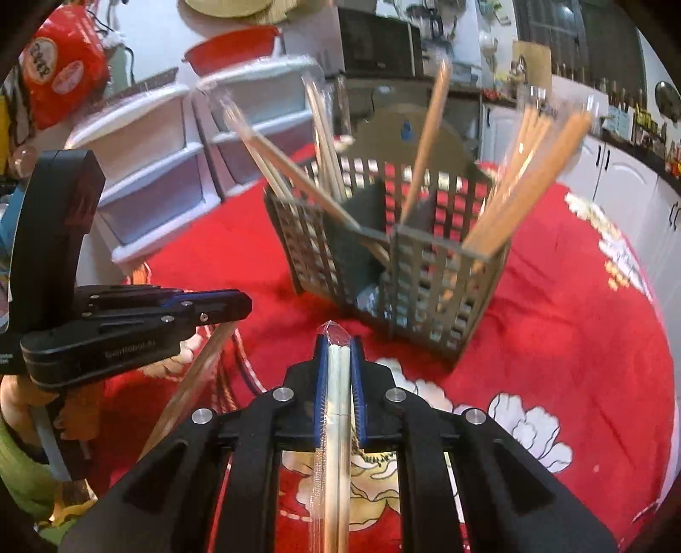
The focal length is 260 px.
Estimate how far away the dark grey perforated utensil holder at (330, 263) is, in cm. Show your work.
Actual size: about 12.9 cm
Opposite edges: (352, 314), (408, 167)
Apparent size = sqrt((408 - 352)^2 + (314 - 167)^2) = 157 px
Depth = focal length * actual size / apparent size = 260 * 12.9 / 157 = 21.4 cm
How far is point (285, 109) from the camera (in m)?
0.618
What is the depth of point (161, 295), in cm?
14.7
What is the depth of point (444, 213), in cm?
18.8
